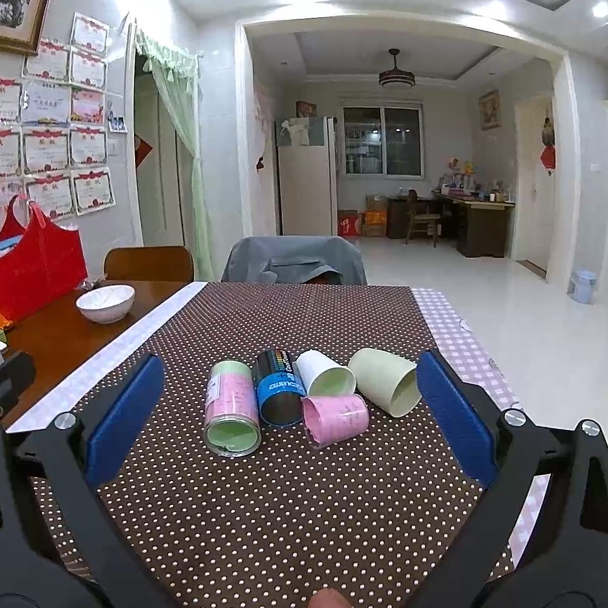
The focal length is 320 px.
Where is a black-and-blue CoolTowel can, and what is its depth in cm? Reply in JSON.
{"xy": [279, 388], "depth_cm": 37.9}
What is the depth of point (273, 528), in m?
0.233
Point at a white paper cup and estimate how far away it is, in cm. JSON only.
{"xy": [324, 377], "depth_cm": 40.7}
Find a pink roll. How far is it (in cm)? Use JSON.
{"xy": [333, 421], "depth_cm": 32.9}
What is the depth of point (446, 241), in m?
4.262
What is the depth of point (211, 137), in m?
2.386
